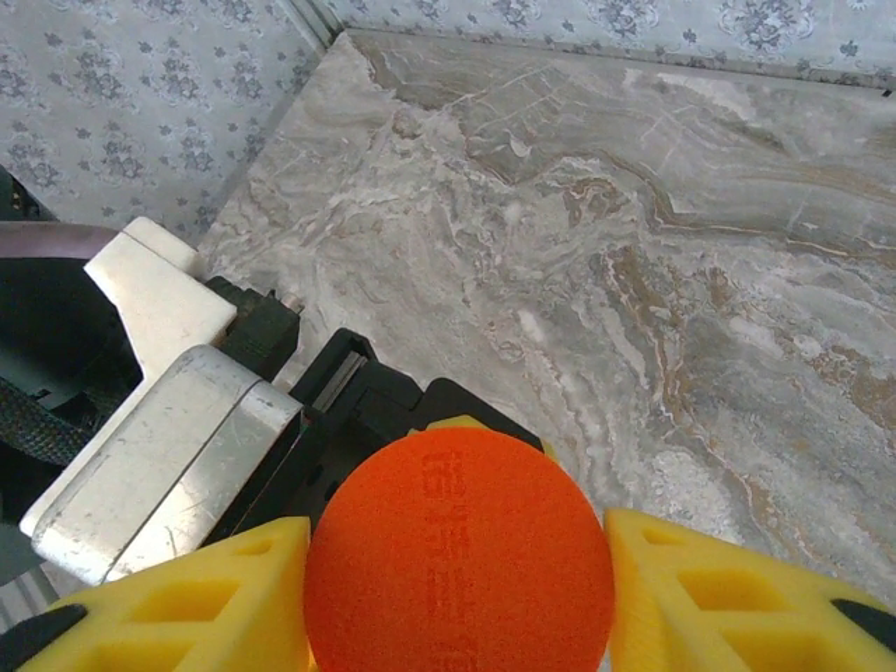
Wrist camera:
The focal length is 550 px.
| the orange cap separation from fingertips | 12 millimetres |
